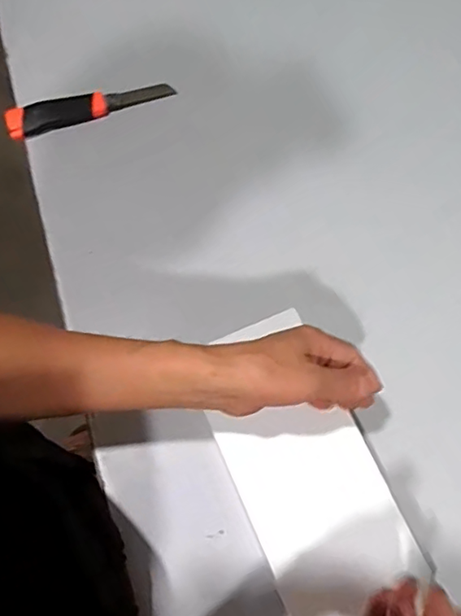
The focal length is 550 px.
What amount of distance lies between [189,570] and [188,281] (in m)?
0.309

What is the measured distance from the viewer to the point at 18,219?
1.646 metres

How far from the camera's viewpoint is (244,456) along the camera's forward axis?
1.786 ft

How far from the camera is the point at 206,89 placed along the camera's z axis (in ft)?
2.400

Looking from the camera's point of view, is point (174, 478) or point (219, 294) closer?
point (174, 478)

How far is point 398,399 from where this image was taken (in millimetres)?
649

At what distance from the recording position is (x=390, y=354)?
686 mm

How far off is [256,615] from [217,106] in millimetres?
598

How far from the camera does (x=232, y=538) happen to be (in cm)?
54.7

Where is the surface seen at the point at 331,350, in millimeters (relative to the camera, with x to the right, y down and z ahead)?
(83, 35, 460)

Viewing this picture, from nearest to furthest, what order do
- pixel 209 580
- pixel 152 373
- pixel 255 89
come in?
1. pixel 152 373
2. pixel 209 580
3. pixel 255 89

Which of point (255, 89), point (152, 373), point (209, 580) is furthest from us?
point (255, 89)

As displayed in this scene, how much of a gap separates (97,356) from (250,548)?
10.33 inches

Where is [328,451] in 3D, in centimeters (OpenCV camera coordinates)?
(9.5, 13.9, 54.6)

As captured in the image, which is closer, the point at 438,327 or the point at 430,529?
the point at 430,529

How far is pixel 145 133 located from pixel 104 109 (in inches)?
2.39

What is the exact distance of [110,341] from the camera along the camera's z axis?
42.8 cm

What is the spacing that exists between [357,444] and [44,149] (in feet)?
1.685

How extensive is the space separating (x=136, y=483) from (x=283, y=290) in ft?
0.875

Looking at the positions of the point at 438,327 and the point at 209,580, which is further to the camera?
the point at 438,327

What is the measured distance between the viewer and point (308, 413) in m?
0.556

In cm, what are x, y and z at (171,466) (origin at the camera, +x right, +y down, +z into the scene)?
(-6.0, 16.2, 56.8)

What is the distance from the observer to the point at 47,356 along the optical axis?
407 mm
